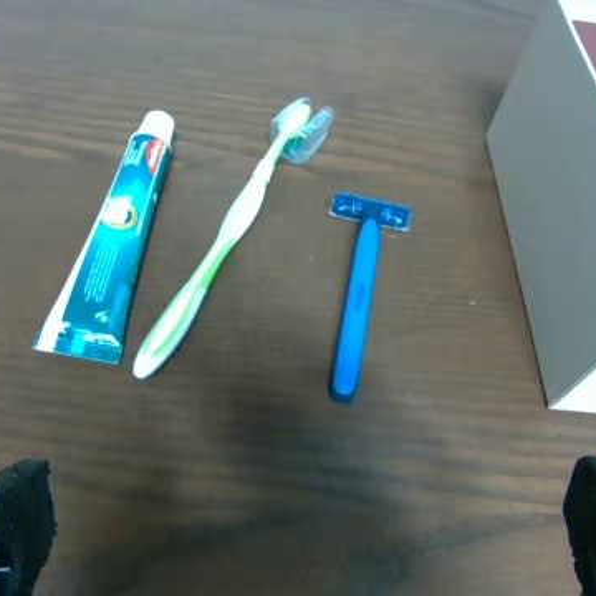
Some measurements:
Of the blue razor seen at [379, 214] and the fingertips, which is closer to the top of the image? the blue razor seen at [379, 214]
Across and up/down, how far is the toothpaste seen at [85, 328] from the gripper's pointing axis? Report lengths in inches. left 3.4in, then down 1.4in
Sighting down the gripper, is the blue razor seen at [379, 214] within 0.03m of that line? no
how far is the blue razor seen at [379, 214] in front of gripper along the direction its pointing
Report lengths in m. 0.200m
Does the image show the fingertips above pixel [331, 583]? yes
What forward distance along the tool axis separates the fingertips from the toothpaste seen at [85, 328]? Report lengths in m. 0.120m
